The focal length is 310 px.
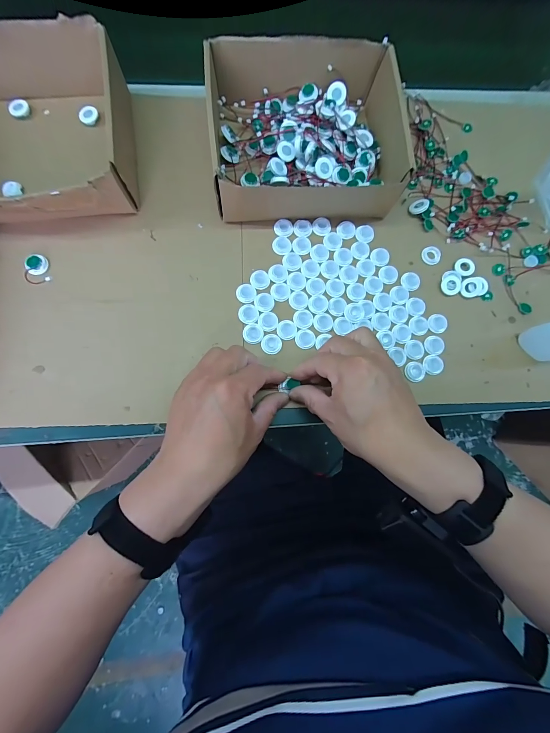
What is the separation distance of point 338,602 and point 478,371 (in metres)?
0.292

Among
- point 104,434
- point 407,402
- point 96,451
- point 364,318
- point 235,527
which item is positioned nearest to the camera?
point 407,402

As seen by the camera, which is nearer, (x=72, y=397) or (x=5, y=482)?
(x=72, y=397)

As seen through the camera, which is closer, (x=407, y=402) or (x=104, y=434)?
(x=407, y=402)

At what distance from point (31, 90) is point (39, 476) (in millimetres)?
852

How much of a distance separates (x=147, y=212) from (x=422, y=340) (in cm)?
35.7

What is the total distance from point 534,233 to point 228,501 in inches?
21.28

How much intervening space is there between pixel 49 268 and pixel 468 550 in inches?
19.94

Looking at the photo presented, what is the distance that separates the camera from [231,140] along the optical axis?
37.7 cm

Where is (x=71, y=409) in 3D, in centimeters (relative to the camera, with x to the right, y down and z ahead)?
(-21.2, 4.5, 32.3)

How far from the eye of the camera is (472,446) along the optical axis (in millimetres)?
1069

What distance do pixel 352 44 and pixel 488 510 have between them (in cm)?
49.7

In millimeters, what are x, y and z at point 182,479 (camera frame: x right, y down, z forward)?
(-75, 91, 251)

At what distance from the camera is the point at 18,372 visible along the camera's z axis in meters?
0.325

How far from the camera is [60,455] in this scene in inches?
29.94

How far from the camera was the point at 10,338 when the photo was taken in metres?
0.331

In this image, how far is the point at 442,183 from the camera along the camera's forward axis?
40.0cm

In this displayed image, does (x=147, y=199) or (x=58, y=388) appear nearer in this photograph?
(x=58, y=388)

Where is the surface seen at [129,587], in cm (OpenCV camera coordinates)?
(-11.2, 17.0, 23.9)

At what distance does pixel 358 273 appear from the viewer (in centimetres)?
37.0

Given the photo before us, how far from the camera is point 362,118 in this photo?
413mm

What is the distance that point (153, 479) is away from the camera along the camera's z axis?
0.260 m

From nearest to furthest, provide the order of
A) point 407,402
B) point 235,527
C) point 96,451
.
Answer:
point 407,402 → point 235,527 → point 96,451
